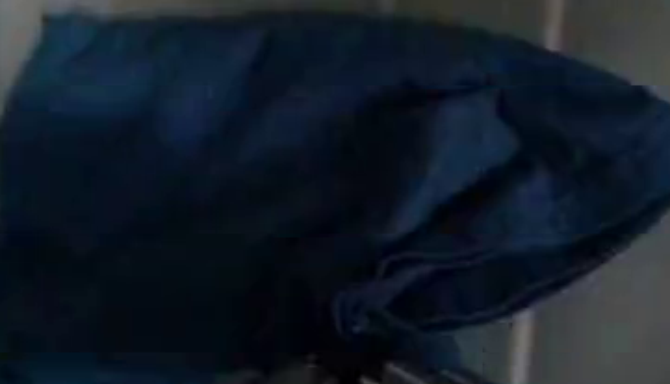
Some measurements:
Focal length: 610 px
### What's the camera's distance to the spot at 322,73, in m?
0.210 m

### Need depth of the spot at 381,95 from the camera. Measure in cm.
20.9 cm

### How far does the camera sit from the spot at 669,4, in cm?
24.1 cm

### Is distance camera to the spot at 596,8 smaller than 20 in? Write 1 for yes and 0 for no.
1

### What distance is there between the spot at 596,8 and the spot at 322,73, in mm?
116 mm

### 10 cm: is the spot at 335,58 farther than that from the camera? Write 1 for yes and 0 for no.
1

